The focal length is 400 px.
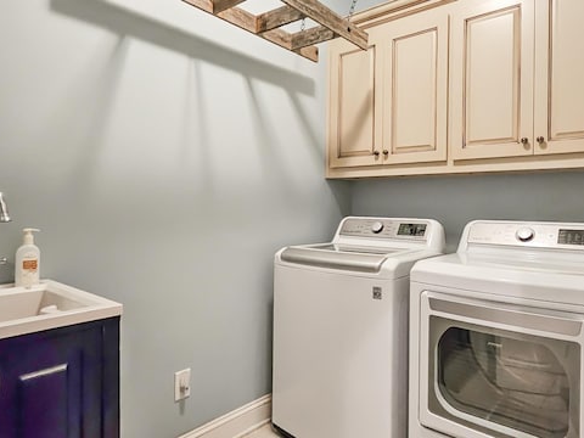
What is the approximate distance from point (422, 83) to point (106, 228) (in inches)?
64.4

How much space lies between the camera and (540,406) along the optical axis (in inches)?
52.1

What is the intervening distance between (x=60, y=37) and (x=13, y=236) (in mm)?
699

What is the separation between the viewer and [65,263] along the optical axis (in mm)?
1457

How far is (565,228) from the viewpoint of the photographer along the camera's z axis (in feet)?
5.58

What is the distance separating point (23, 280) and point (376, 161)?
1.69m

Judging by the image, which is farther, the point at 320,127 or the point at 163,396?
the point at 320,127

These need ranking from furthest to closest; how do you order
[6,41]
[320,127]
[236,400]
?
[320,127] → [236,400] → [6,41]

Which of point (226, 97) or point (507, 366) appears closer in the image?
point (507, 366)

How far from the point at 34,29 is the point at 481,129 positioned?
5.99ft

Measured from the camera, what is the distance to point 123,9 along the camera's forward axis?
5.20ft

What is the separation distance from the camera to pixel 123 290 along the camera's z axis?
5.31 ft

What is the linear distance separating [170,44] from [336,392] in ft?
5.45

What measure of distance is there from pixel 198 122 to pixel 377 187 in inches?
50.4

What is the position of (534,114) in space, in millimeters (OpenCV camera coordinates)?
(1061, -454, 1707)

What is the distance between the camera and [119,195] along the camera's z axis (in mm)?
1602

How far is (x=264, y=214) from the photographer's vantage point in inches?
84.4

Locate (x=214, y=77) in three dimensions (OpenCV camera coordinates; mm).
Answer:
(-357, -660, 1890)

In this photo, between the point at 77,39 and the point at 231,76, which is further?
the point at 231,76

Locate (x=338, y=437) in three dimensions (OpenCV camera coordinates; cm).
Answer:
(21, 96, 175)

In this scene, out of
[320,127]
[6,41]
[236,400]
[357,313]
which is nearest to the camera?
[6,41]

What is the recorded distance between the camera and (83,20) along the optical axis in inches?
58.4

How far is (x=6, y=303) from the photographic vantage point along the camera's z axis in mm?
1235
